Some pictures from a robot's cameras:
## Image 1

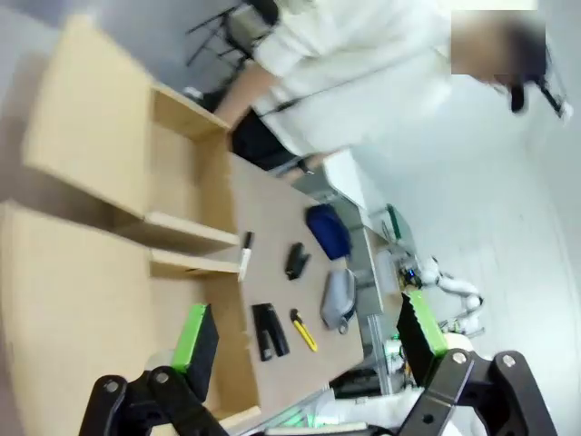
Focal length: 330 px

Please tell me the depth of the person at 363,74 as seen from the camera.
73.1 centimetres
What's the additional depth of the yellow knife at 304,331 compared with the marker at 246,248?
11.2 centimetres
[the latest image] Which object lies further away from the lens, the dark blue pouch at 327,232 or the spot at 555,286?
the spot at 555,286
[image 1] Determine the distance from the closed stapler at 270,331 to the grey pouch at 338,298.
35.2 centimetres
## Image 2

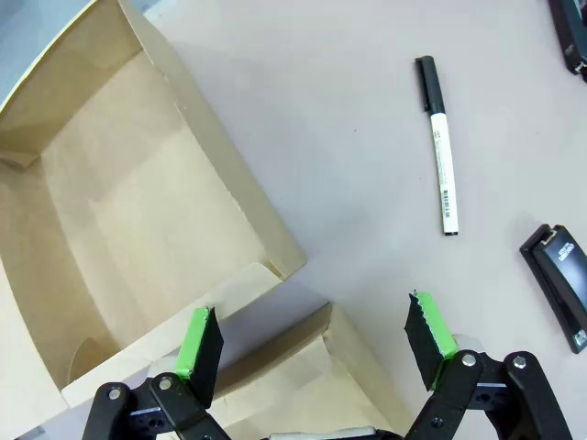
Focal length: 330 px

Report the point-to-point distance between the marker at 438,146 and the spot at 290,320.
17.3 centimetres
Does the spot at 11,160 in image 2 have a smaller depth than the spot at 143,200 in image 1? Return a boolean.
true
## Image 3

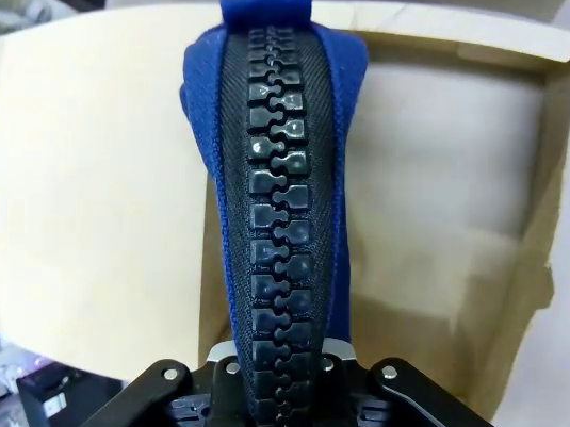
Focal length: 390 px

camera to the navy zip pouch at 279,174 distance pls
8.2 centimetres
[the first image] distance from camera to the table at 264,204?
83.9 centimetres
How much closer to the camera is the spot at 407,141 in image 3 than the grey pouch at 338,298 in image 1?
71.7 centimetres
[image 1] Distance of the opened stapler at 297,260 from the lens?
85.9 centimetres
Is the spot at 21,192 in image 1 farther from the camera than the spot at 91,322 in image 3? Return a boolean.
true
